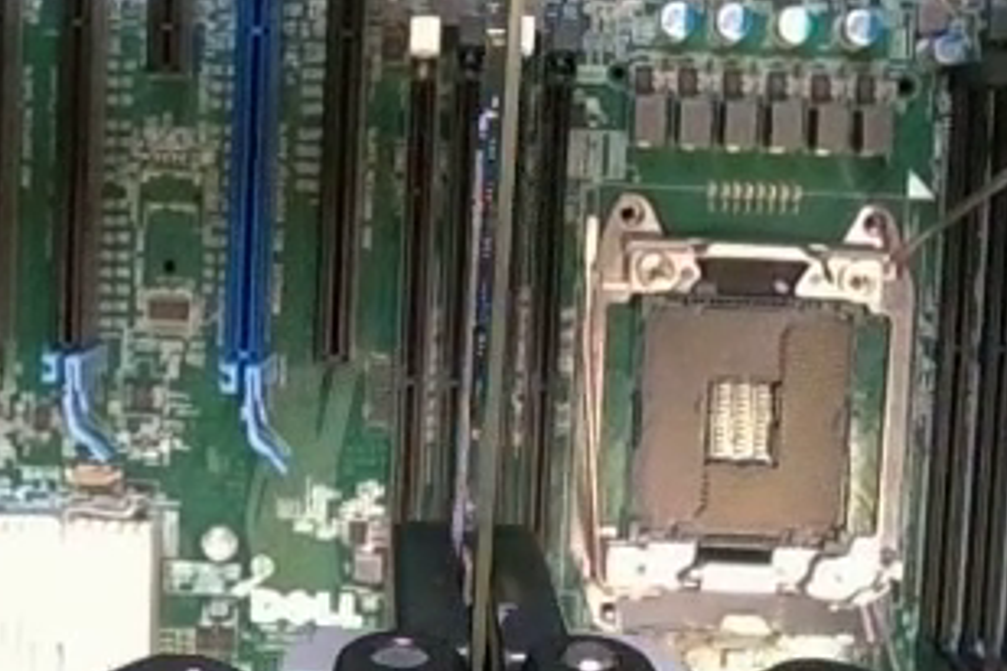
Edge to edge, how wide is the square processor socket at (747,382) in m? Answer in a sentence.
The real-world width of the square processor socket at (747,382) is close to 0.049 m.
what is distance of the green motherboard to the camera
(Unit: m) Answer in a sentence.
The green motherboard lies at roughly 0.296 m from the camera.
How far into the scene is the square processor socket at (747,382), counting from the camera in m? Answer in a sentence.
The distance from the camera to the square processor socket at (747,382) is 0.298 m.
